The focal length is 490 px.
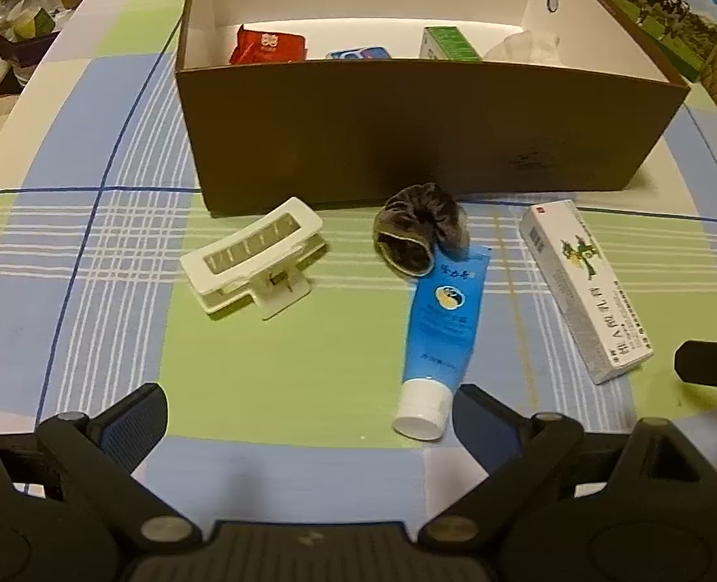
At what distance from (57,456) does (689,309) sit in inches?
15.92

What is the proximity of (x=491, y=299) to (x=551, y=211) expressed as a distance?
79 millimetres

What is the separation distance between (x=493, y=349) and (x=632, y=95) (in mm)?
194

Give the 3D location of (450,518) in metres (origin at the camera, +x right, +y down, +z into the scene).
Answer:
(0.014, 0.033, 0.066)

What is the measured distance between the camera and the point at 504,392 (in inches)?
10.93

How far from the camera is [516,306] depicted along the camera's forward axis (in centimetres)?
31.0

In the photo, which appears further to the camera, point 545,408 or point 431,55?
point 431,55

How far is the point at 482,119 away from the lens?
10.90 inches

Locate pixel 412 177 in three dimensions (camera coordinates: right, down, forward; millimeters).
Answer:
(37, -75, 319)

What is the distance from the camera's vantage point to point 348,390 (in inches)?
10.63

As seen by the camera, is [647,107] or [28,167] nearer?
[647,107]

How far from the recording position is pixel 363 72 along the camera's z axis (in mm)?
234

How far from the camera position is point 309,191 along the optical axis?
0.314m

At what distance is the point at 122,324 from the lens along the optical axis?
27.3cm

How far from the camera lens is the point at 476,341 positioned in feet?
0.963

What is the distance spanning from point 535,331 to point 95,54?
46.7cm

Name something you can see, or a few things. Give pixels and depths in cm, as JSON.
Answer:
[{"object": "dark scrunchie", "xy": [418, 235], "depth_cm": 28.1}, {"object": "red packet", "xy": [266, 42], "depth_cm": 37.3}, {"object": "white ointment box", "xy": [580, 287], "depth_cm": 29.0}, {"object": "brown open box", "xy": [429, 144], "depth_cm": 29.2}, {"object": "green carton", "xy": [448, 42], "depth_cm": 35.0}, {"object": "blue tube", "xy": [446, 328], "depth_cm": 28.3}]

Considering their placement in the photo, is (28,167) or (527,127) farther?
(28,167)
